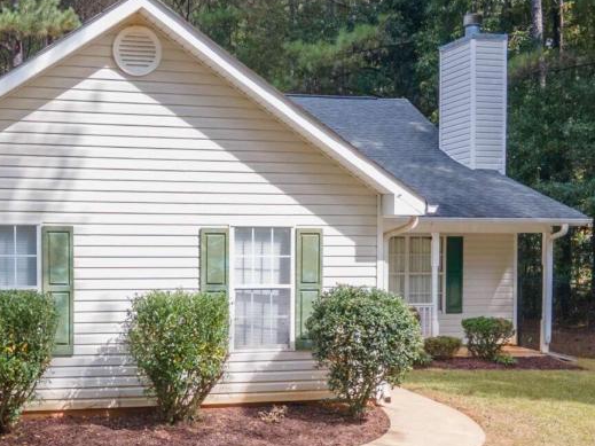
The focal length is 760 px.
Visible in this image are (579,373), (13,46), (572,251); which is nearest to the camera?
(579,373)

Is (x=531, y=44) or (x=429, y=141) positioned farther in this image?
(x=531, y=44)

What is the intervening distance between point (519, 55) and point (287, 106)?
13706 millimetres

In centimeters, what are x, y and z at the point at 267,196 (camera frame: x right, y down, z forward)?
(-38, -29, 911)

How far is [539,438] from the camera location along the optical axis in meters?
8.22

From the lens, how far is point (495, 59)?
55.0ft

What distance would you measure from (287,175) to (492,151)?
8765 mm

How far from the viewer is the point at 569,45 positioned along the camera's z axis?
25.2 metres

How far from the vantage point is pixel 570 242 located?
20891mm

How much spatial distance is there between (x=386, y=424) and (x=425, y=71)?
18084 millimetres

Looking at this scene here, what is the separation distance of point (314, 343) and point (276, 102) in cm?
277

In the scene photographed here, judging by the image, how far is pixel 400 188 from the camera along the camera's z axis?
9.42 m

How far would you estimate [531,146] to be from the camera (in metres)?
20.1

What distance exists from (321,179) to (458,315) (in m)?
6.57

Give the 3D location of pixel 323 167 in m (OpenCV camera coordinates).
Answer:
(0.29, -0.64, 9.42)

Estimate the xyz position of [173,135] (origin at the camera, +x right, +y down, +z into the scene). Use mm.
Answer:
(-1437, -981, 8732)

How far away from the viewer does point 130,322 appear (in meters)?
8.28

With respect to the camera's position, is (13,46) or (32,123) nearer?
(32,123)

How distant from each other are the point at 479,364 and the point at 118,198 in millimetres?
8039

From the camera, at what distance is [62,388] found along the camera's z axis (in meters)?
8.10

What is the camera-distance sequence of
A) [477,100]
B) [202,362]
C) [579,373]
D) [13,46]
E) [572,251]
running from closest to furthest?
1. [202,362]
2. [579,373]
3. [477,100]
4. [572,251]
5. [13,46]

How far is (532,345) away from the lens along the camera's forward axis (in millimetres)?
16889
